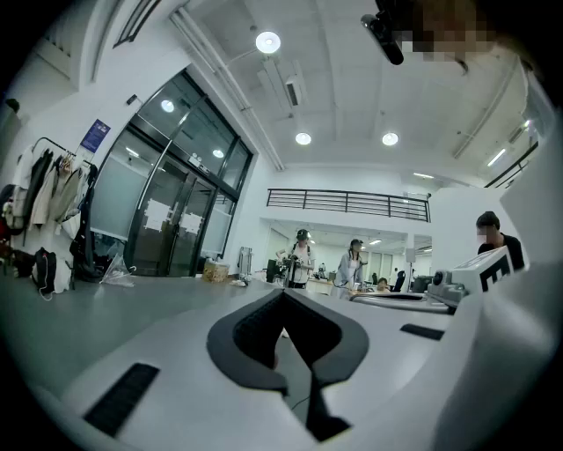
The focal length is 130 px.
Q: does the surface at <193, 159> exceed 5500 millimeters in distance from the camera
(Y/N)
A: N
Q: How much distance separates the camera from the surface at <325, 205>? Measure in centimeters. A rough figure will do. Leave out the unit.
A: 437
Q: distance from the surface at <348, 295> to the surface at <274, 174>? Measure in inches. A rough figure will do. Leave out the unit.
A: 203
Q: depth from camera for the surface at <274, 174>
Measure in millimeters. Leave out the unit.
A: 5560
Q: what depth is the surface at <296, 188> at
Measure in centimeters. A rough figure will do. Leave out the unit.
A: 496
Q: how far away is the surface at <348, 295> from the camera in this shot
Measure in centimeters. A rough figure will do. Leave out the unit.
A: 181
